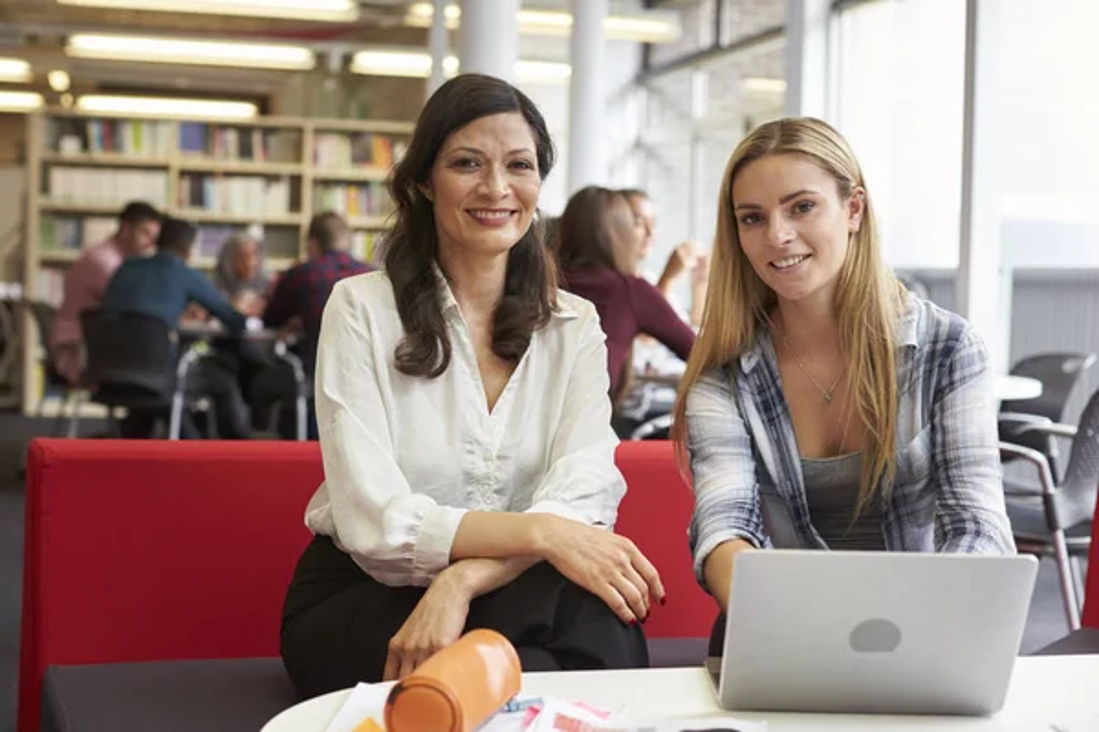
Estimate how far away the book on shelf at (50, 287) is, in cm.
1018.0
